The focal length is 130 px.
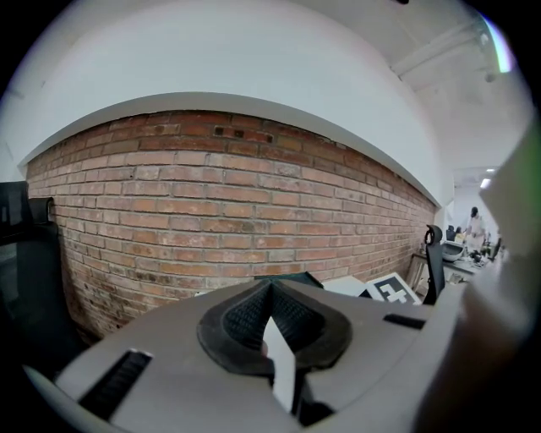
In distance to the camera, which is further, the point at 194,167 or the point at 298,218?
the point at 298,218

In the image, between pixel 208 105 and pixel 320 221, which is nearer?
pixel 208 105

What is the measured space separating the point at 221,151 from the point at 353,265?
888 millimetres

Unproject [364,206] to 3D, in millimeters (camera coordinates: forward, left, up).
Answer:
(633, -539, 56)

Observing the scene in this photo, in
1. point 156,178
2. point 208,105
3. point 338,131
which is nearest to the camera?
point 208,105

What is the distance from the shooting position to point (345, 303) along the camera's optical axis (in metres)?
0.060

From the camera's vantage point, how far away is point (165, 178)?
37.8cm

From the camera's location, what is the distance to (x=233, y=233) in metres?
0.461

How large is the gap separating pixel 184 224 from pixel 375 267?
1.162 metres

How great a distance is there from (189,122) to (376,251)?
1.244 m

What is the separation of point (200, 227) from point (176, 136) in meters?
0.363

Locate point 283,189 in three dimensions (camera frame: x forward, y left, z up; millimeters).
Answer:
(496, -52, 109)

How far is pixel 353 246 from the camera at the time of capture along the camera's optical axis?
0.633 metres

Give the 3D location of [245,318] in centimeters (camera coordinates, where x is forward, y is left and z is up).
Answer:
(7.1, 1.7, -6.8)

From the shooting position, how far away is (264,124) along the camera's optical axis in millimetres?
450

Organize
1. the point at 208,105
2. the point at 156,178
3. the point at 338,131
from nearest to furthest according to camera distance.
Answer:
the point at 208,105, the point at 156,178, the point at 338,131

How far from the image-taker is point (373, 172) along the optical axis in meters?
0.638

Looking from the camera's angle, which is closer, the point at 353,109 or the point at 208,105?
the point at 208,105

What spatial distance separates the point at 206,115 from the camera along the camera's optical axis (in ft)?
1.276

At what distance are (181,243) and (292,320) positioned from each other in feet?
1.577

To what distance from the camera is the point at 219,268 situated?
0.454 meters

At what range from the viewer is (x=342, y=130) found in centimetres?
40.5

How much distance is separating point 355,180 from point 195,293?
0.929 m
